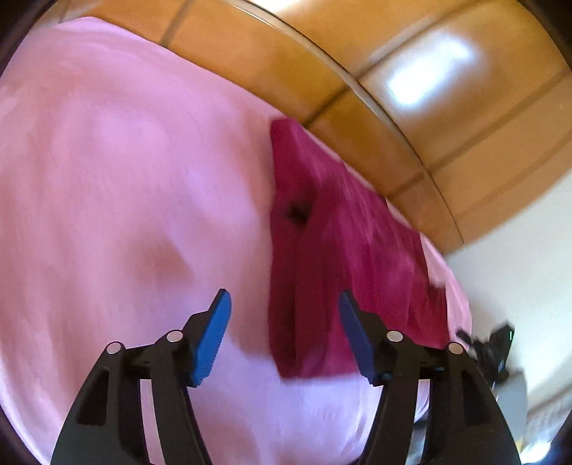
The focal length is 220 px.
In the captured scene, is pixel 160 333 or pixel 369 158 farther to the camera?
pixel 369 158

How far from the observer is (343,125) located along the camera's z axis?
47.2 cm

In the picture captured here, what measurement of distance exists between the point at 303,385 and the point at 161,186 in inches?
7.66

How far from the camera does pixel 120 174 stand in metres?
0.126

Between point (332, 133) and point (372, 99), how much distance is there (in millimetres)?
137

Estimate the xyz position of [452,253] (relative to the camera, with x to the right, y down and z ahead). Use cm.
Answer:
(95.3, 9.1, 100.3)

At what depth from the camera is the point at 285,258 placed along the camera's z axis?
0.192 meters

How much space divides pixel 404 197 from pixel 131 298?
0.774 metres

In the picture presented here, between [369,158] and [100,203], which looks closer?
[100,203]

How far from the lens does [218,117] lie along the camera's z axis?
0.784 ft

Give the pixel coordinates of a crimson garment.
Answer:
(343, 250)

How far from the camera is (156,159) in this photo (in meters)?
0.154

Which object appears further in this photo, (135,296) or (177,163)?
(177,163)

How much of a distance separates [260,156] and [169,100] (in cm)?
13.8

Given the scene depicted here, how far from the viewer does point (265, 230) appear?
20.4 cm

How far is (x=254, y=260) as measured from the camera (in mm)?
179

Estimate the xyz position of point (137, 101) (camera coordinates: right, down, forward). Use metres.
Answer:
(-0.162, -0.148, 0.161)

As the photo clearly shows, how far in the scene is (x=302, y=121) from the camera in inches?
18.35
